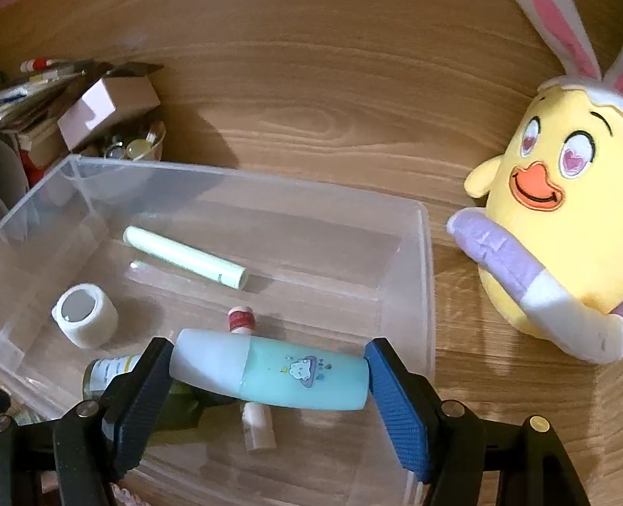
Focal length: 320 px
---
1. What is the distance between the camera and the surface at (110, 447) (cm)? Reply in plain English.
In this image, the depth of the surface at (110, 447) is roughly 5.5 centimeters.
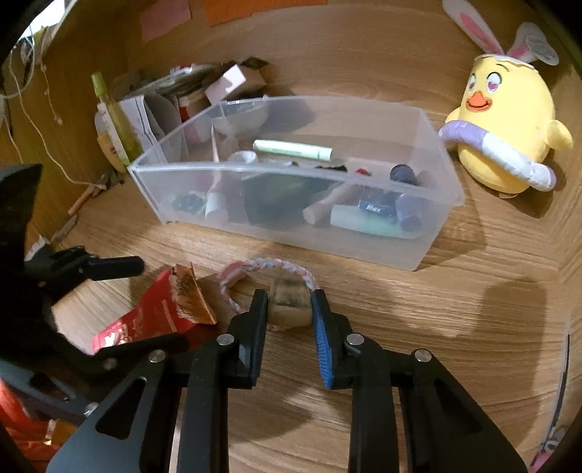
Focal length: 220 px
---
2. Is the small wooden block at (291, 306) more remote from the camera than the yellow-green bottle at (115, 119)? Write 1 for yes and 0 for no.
0
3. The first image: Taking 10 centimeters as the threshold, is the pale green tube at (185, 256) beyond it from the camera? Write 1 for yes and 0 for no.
1
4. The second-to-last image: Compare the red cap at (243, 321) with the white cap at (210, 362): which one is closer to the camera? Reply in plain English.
Comparing how far the red cap at (243, 321) and the white cap at (210, 362) are from the camera, the nearer is the white cap.
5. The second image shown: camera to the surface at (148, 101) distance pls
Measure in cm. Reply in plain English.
The camera sees the surface at (148, 101) at a depth of 22.8 centimeters.
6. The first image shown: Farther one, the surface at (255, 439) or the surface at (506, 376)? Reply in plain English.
Of the surface at (255, 439) and the surface at (506, 376), the more remote from the camera is the surface at (506, 376).
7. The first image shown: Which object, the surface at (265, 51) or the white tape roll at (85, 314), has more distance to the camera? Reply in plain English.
Seen from the camera, of the surface at (265, 51) and the white tape roll at (85, 314) the further one is the surface at (265, 51).
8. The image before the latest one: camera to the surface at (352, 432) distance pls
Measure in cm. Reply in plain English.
The photo places the surface at (352, 432) at a depth of 15.5 centimeters.
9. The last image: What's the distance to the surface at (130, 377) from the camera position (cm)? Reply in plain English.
The photo places the surface at (130, 377) at a depth of 5.1 centimeters.
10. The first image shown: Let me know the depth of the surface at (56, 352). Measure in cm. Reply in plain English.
The photo places the surface at (56, 352) at a depth of 16.3 centimeters.
